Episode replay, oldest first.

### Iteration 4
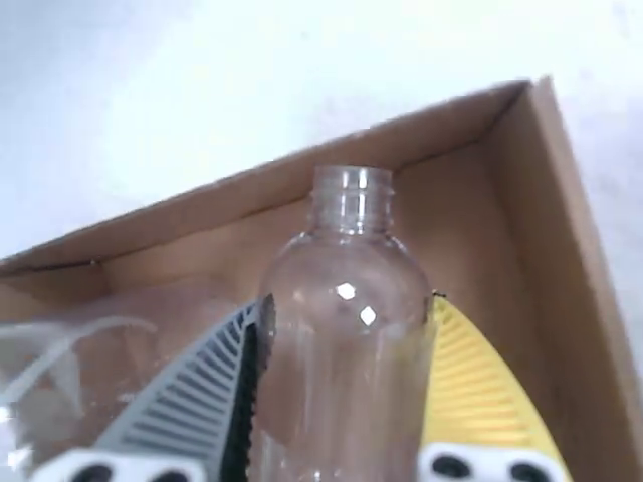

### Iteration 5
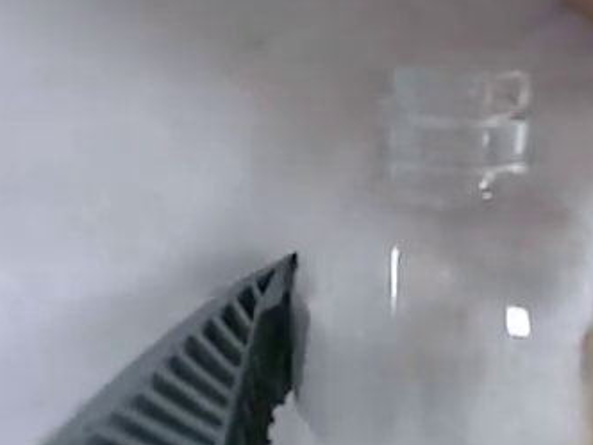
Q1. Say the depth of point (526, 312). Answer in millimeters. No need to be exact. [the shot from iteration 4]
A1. Its depth is about 153 millimetres.

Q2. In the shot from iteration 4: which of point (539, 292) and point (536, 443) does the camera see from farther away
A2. I'd go with point (539, 292).

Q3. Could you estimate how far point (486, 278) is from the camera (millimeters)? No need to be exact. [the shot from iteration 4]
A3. Estimated at 155 millimetres.

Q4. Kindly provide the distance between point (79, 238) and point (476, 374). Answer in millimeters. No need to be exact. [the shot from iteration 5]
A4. Close to 64 millimetres.

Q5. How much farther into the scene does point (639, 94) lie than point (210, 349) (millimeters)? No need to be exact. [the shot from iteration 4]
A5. My estimate is 29 millimetres.

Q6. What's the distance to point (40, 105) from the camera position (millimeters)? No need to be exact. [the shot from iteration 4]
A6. The camera is 186 millimetres from point (40, 105).

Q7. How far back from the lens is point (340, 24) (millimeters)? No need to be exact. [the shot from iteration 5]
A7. Estimated at 118 millimetres.

